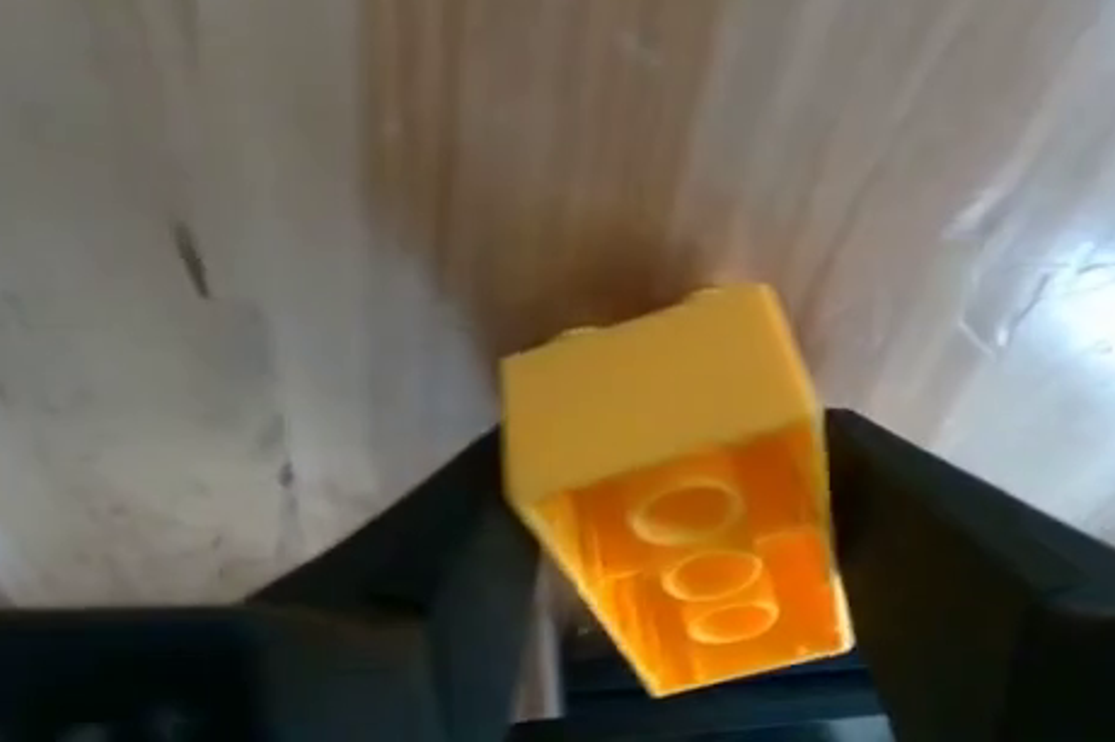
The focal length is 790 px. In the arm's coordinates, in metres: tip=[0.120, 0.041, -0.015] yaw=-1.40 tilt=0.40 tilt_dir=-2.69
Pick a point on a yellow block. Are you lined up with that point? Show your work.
Yellow block: pixel (668, 506)
Where the gripper would land: (686, 440)
Error right in the image ≈ -0.007 m
Error up in the image ≈ 0.016 m, after correcting for the viewing angle (in raw pixels, the point is below the landing spot)
Image right, in the arm's axes = (cos(yaw), sin(yaw)) = (cos(-1.40), sin(-1.40)) = (0.170, -0.985)
Image up, in the arm's axes = (-sin(yaw), cos(yaw)) = (0.985, 0.170)
Move = error right · image right + error up · image up = -0.007 · (0.170, -0.985) + 0.016 · (0.985, 0.170) = (0.015, 0.010) m
Goal = tip + move = (0.120, 0.041) + (0.015, 0.010) = (0.135, 0.051) m
Length of the move = √(0.015² + 0.010²) = 0.018 m
Lined up (within 0.02 m)? 0.018 < 0.02, so yes
